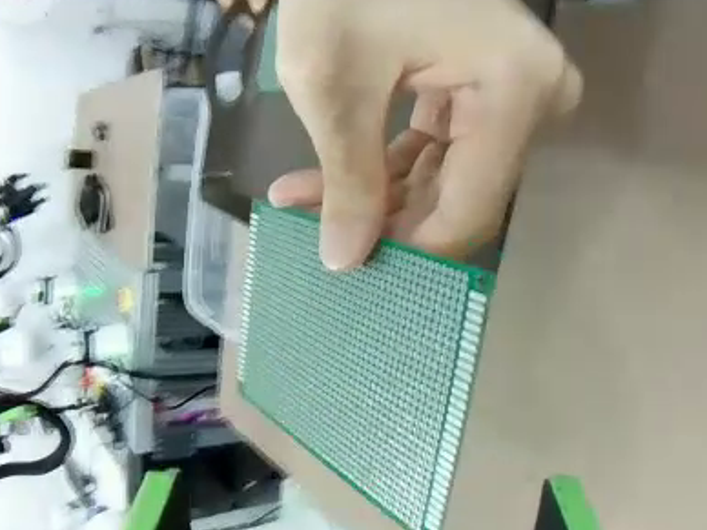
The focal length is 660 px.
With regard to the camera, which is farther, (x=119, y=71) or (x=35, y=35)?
(x=119, y=71)

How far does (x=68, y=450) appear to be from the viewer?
77.2 centimetres

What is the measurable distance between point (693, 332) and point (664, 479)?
0.368ft

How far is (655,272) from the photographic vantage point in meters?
0.445

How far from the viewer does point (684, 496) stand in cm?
41.2

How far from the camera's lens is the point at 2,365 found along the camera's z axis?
5.516 ft

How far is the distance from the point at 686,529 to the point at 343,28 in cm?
42.3

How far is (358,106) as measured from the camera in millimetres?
191

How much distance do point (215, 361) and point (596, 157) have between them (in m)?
1.717

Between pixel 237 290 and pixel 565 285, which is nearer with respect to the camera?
pixel 565 285

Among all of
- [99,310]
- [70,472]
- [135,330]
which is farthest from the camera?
[70,472]

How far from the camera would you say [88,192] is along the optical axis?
216.9 cm

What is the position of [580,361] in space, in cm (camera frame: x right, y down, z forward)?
(18.2, 7.6, 49.7)

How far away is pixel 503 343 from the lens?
1.860ft

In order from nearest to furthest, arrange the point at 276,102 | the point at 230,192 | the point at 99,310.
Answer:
the point at 276,102
the point at 230,192
the point at 99,310

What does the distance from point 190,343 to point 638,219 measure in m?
2.189

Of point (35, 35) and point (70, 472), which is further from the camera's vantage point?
point (35, 35)

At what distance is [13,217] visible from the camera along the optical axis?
1.808 metres

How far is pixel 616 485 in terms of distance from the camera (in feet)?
1.515

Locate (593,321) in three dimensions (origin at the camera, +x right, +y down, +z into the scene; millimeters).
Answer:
(189, 43, 489)

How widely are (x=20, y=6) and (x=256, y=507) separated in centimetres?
255.4

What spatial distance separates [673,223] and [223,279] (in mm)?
627

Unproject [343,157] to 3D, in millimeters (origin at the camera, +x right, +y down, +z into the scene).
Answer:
(-3, -33, 198)
